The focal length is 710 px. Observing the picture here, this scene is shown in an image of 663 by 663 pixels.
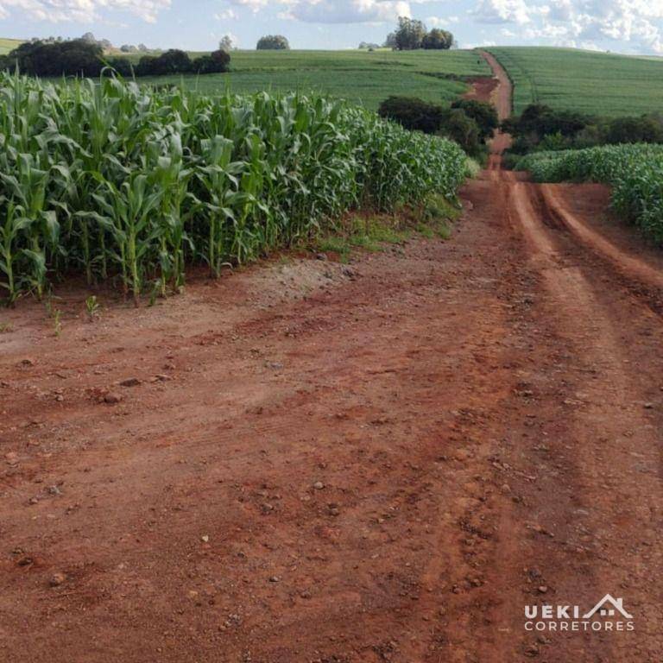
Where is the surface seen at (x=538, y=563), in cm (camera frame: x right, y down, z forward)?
(98, 110, 340)

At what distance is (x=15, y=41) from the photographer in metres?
74.1

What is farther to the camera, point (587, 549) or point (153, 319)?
point (153, 319)

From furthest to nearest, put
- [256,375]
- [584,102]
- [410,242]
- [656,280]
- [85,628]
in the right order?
[584,102] → [410,242] → [656,280] → [256,375] → [85,628]

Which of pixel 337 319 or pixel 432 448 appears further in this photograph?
pixel 337 319

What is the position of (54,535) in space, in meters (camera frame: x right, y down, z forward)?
(-1.32, 0.98, 3.42)

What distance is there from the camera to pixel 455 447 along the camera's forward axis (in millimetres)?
4535

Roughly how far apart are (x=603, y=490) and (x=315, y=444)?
5.62ft

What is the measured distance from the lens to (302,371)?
5.75 meters

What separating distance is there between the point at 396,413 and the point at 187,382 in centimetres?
159

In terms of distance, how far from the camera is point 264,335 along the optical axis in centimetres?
661

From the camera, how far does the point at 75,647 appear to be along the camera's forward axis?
2.76 meters

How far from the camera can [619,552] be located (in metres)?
3.50

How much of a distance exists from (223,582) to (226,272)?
5542 mm

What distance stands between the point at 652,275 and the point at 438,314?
15.1 feet

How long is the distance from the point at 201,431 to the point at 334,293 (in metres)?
4.17

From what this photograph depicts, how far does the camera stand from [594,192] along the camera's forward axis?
2430 centimetres

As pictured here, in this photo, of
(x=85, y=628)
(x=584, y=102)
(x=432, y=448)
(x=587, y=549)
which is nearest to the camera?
(x=85, y=628)

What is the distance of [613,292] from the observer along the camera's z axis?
9.41m

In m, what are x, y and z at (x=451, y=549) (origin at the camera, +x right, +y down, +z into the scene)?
(0.58, 1.07, 3.49)

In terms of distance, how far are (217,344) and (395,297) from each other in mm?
2897

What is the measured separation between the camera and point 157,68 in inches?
1912

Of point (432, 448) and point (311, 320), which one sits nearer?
point (432, 448)
